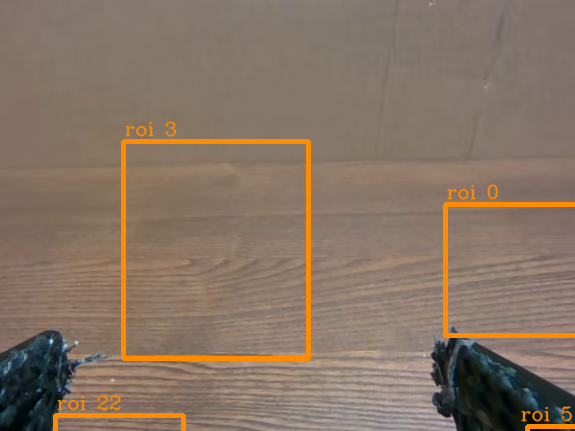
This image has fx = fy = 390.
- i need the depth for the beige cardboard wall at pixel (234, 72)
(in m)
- Maybe 0.552 m.
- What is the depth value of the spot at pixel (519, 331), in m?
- That's 0.323 m.
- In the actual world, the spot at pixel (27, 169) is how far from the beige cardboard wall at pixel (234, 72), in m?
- They're about 0.371 m apart.
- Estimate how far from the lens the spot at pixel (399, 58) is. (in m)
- Roughly 0.556 m from the viewpoint.
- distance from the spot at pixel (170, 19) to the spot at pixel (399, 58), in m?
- Around 0.320 m, point to point.
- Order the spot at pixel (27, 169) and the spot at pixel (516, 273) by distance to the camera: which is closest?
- It looks like the spot at pixel (516, 273) is nearer.
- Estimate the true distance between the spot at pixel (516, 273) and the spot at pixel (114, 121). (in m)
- approx 0.556 m
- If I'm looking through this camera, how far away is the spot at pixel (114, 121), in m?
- Close to 0.577 m.
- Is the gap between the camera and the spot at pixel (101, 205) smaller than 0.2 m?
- no
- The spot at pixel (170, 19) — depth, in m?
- Looks like 0.514 m.
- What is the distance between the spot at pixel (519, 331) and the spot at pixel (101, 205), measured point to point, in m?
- They're about 0.477 m apart.
